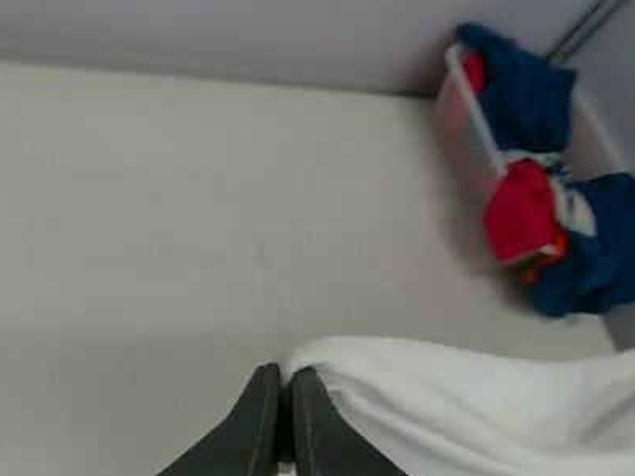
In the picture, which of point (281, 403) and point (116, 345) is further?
point (116, 345)

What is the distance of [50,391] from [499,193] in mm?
582

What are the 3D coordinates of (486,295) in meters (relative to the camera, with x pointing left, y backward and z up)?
(-0.221, -0.828, -0.077)

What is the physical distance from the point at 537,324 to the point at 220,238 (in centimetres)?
44.3

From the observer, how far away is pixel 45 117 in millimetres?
679

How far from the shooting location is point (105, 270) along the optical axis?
0.616m

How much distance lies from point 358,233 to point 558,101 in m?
0.444

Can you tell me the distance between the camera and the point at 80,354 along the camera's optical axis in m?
0.561

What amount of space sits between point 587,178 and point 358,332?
20.52 inches

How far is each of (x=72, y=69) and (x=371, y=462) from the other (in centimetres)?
73.9

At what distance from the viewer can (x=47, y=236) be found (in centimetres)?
60.7

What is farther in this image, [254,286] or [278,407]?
[254,286]

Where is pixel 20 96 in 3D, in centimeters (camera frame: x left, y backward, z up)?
(32.0, -68.0, 15.1)

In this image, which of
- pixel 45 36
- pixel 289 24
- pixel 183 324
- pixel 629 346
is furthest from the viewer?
pixel 629 346

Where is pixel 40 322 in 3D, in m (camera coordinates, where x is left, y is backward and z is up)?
(0.253, -0.560, -0.078)

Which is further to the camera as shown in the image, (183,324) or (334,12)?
(334,12)

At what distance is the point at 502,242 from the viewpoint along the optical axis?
0.815 meters

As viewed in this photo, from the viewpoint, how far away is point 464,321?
0.787 metres

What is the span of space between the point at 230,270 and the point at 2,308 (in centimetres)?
23.0

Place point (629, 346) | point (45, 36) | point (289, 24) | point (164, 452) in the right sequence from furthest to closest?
point (629, 346) → point (289, 24) → point (45, 36) → point (164, 452)

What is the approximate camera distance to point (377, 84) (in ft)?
3.248

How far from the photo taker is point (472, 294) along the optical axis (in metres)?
0.816

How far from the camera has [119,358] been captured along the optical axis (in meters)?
0.575
